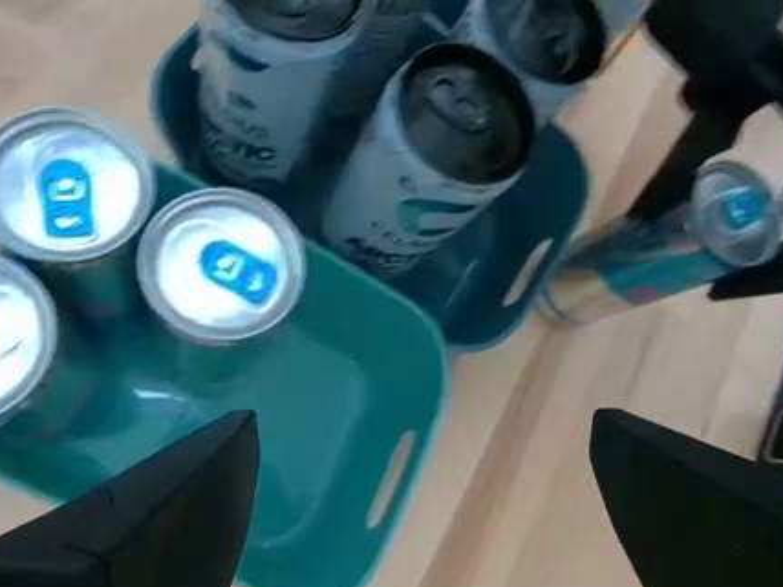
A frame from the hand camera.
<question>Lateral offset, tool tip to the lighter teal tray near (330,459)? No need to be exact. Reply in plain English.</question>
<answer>Close to 3 cm to the left.</answer>
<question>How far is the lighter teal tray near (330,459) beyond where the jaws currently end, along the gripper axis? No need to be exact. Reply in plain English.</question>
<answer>Looks like 18 cm.</answer>
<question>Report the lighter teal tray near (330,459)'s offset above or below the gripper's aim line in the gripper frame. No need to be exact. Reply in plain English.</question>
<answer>12 cm down.</answer>
